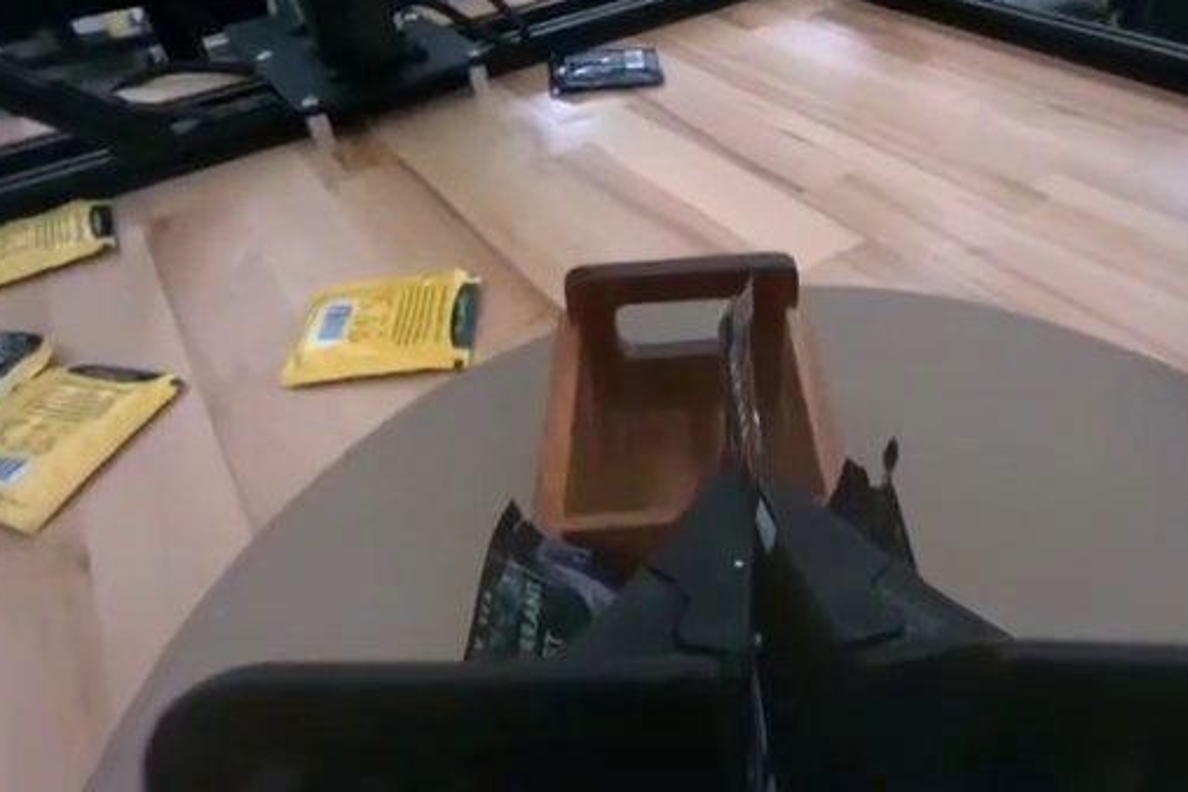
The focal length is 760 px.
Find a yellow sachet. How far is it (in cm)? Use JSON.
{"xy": [390, 324], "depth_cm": 31.4}
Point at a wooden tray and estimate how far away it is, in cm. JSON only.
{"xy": [636, 425], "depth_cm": 25.4}
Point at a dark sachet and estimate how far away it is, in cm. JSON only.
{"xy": [547, 589], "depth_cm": 15.9}
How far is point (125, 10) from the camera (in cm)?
68.3
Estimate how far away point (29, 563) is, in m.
0.241
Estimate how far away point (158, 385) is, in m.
0.297
